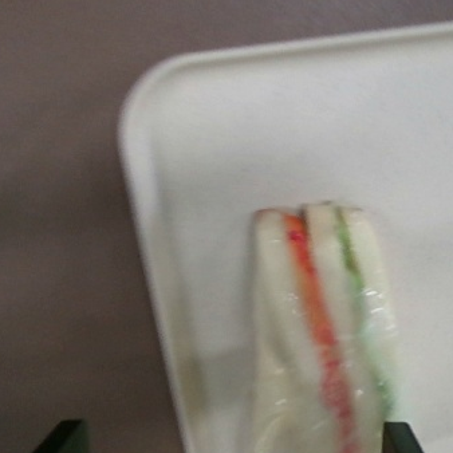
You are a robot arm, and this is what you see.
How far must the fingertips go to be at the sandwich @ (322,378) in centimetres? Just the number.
9.7
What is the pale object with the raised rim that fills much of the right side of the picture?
A white tray
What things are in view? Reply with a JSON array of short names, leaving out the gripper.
["white tray", "wrapped sandwich", "brown surface"]
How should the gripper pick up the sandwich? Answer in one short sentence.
Grip it gently across its sides so the soft bread and filling aren't squashed.
